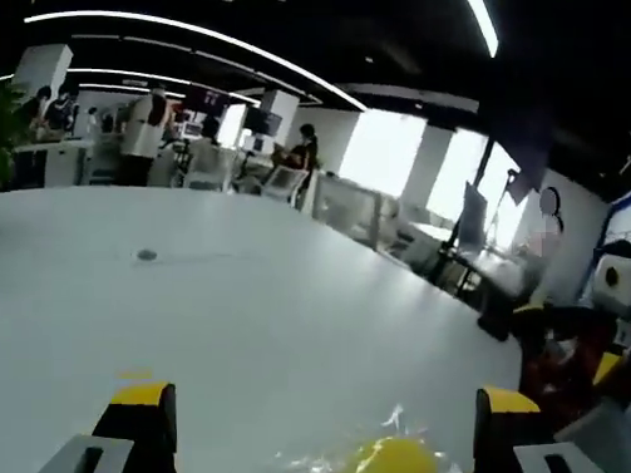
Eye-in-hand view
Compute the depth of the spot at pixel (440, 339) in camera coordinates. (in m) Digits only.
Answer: 0.43
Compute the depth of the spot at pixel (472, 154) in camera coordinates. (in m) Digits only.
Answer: 3.89
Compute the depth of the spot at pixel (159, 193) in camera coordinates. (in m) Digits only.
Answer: 0.79
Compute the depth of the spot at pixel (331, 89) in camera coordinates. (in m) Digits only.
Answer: 4.48
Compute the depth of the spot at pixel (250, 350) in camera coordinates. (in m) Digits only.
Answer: 0.28
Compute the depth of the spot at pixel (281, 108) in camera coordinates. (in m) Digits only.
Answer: 5.86
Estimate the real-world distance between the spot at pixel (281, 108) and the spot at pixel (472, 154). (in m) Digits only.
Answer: 4.34
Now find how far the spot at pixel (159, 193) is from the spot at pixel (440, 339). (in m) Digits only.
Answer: 0.92
